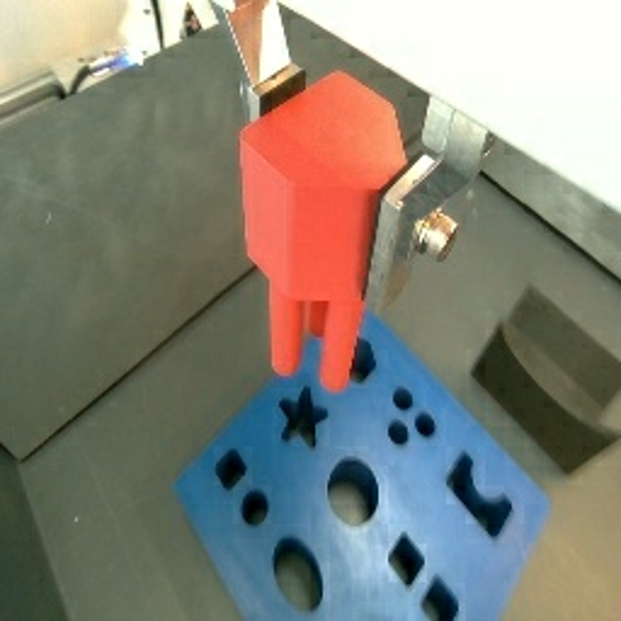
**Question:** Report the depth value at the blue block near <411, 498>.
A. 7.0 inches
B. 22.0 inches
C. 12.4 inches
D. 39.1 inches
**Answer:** C

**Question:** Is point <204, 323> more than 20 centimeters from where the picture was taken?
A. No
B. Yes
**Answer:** B

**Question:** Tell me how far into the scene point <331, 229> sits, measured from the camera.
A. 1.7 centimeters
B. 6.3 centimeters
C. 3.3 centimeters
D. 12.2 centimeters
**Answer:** D

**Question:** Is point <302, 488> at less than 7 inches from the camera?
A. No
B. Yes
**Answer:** A

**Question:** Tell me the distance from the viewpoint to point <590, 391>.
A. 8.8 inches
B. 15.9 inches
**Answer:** B

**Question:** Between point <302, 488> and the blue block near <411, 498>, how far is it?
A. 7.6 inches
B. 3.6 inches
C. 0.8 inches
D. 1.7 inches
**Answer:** B

